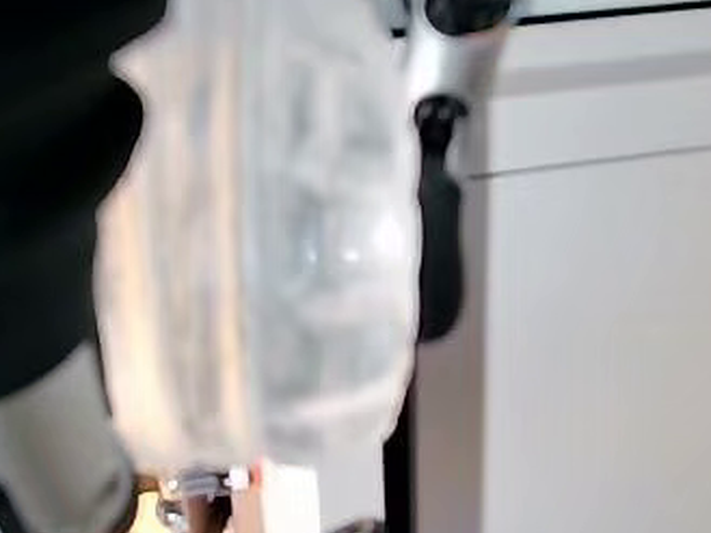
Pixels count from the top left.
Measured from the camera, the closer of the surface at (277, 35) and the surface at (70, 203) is the surface at (70, 203).
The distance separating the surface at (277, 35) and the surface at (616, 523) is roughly 19 in.
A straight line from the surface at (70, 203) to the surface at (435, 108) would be 4 in long.
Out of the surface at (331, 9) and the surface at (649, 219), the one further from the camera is the surface at (649, 219).
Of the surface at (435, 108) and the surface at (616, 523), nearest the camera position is the surface at (435, 108).
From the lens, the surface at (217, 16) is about 4 in away.
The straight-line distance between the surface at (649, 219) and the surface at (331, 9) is 15 in.
